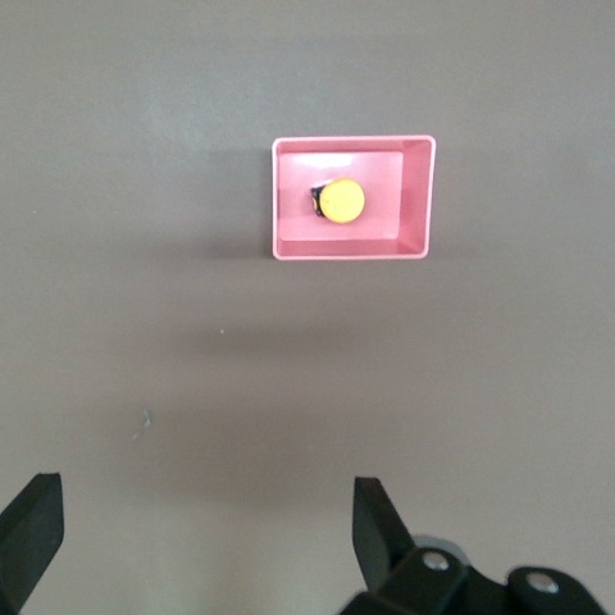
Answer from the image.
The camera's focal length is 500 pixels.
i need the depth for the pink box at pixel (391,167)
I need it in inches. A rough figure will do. ~20 in.
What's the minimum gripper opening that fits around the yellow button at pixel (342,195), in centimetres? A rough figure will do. ~4 cm.
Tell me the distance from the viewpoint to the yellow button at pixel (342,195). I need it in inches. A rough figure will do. ~17 in.
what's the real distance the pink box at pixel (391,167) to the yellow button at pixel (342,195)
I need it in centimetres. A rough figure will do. ~11 cm.
